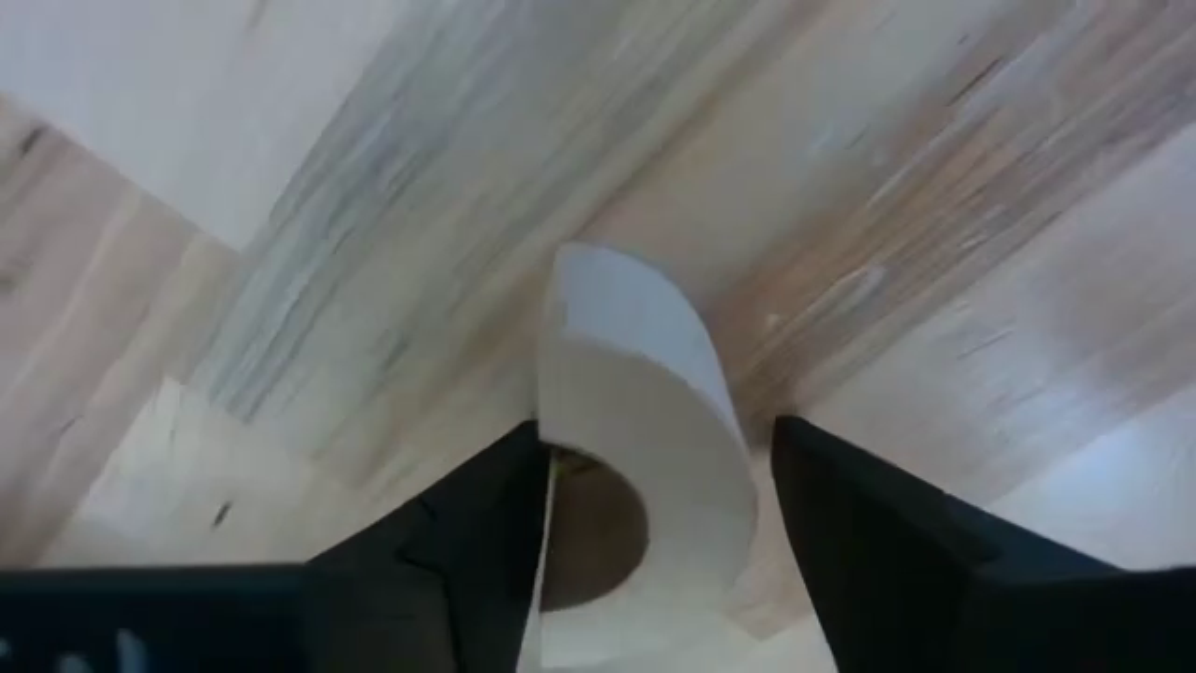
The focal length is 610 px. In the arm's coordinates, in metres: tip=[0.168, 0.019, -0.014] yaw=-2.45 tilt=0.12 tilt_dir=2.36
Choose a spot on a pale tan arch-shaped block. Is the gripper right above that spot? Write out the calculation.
Pale tan arch-shaped block: pixel (643, 421)
Where the gripper would land: (659, 448)
Offset right in the picture ≈ -0.005 m
Offset up in the picture ≈ 0.019 m
Picture right, in the arm's axes = (cos(yaw), sin(yaw)) = (cos(-2.45), sin(-2.45)) = (-0.770, -0.638)
Picture up, in the arm's axes = (-sin(yaw), cos(yaw)) = (0.638, -0.770)
Move = offset right × picture right + offset up × picture up = -0.005 × (-0.770, -0.638) + 0.019 × (0.638, -0.770) = (0.016, -0.011) m
Target = tip + move = (0.168, 0.019) + (0.016, -0.011) = (0.184, 0.008) m
Distance to move = √(0.016² + (-0.011)²) = 0.019 m
Lined up (within 0.02 m)? 0.019 < 0.02, so yes
